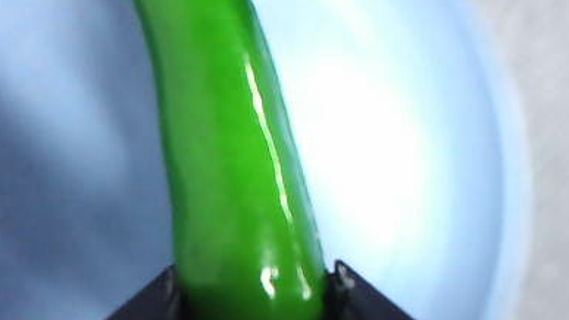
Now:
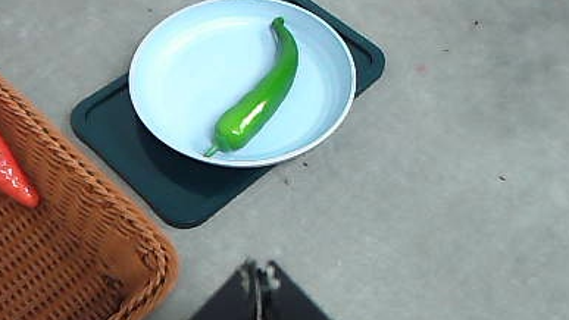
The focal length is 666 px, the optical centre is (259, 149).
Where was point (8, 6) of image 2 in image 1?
out of view
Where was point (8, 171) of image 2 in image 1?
out of view
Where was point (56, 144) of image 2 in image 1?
out of view
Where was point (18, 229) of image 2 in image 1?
out of view
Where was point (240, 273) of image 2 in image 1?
on the gripper
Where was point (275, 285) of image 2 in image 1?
on the gripper
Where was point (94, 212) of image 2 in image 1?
out of view
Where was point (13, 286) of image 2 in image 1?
out of view
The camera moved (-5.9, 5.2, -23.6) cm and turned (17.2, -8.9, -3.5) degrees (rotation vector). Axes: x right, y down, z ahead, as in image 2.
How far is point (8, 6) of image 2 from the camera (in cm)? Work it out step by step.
Same point in image 1: out of view, so can't triangulate
Depth ≈ 67.3 cm
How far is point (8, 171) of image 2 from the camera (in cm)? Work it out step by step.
Same point in image 1: out of view, so can't triangulate
Depth ≈ 51.5 cm
